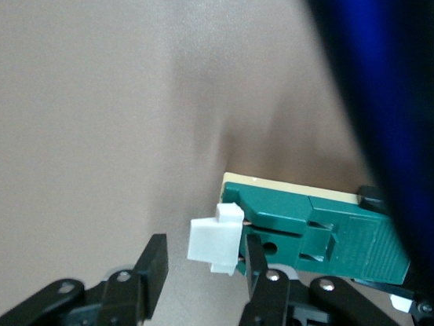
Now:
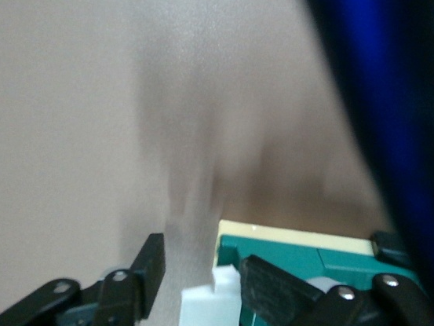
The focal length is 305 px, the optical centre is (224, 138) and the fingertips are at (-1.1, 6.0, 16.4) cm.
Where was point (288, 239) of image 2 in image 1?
[284, 188]
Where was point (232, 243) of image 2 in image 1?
[235, 188]
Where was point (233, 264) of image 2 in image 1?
[235, 202]
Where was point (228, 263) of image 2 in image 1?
[231, 201]
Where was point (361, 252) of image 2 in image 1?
[347, 201]
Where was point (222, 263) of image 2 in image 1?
[226, 201]
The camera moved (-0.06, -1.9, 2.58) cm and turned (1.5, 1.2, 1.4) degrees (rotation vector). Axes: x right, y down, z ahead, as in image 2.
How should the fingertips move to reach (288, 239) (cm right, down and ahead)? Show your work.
Match in image 1: (284, 188)
Lens distortion: small
Without the rotation = (284, 188) rotated by (-1.5, -1.2, -1.4) degrees = (279, 195)
Disparity in y = 195 - 239 = -44 px
Pixels from centre = 195 - 138 = 57 px
Depth = (focal length · move down - pixels from centre · move ahead) / disparity = (305 · (-1.9) - 57 · 2.58) / (-44) = (-579.5 - 147.06) / (-44) = -726.56 / (-44) = 16.5 cm
Right of the camera = (x - centre x) · depth / focal length = (288 - 224) · 16.5 / 305 = 3.5 cm
Down from the camera = (y - centre y) · depth / focal length = (239 - 138) · 16.5 / 305 = 5.5 cm
From the fingertips = (right, down, depth) - fingertips = (3.5, 5.5, 16.5) - (-1.1, 6.0, 16.4) = (4.6, -0.5, 0.1) cm
Between the fingers? maybe
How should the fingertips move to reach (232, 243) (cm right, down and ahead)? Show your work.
Match in image 1: (235, 188)
Lens distortion: small
Without the rotation = (235, 188) rotated by (-1.5, -1.2, -1.4) degrees = (230, 196)
Disparity in y = 196 - 243 = -47 px
Pixels from centre = 196 - 138 = 58 px
Depth = (focal length · move down - pixels from centre · move ahead) / disparity = (305 · (-1.9) - 58 · 2.58) / (-47) = (-579.5 - 149.64) / (-47) = -729.14 / (-47) = 15.5 cm
Right of the camera = (x - centre x) · depth / focal length = (232 - 224) · 15.5 / 305 = 0.4 cm
Down from the camera = (y - centre y) · depth / focal length = (243 - 138) · 15.5 / 305 = 5.3 cm
From the fingertips = (right, down, depth) - fingertips = (0.4, 5.3, 15.5) - (-1.1, 6.0, 16.4) = (1.5, -0.7, -0.9) cm
Between the fingers? yes
